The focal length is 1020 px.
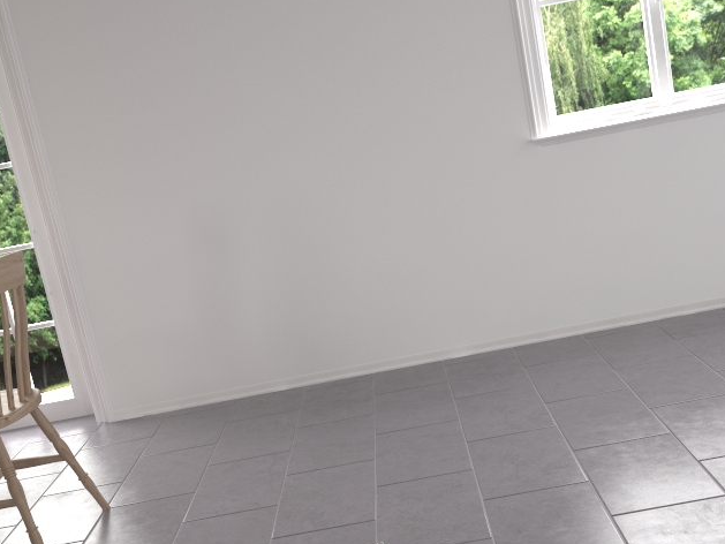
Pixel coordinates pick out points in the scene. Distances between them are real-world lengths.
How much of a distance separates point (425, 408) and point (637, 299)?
1190 mm

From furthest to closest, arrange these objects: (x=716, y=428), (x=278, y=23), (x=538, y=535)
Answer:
(x=278, y=23), (x=716, y=428), (x=538, y=535)

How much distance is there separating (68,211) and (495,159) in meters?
1.80

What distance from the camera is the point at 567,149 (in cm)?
428

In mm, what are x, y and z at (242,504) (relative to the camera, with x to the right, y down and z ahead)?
(-375, 726, 3166)

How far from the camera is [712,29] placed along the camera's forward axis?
173 inches

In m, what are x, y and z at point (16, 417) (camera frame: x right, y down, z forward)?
(-1.01, 0.43, 2.99)

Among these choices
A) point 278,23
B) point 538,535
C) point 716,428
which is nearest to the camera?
point 538,535

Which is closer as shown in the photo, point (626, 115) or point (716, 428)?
point (716, 428)

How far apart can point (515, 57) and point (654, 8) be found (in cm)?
66

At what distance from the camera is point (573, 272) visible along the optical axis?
14.3 feet

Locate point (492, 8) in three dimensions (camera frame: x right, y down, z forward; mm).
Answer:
(527, -1060, 4191)

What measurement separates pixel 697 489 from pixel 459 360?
1.81 metres

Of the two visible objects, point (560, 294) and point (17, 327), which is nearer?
point (17, 327)

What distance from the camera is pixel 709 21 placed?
14.4 feet

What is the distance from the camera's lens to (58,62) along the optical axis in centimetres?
424

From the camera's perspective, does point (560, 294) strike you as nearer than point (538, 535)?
No

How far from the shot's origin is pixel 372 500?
2985 millimetres

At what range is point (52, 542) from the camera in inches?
125

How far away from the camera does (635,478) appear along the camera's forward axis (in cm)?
277

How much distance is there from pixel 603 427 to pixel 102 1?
259cm

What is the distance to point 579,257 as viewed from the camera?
4352 mm

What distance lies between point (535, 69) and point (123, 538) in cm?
248
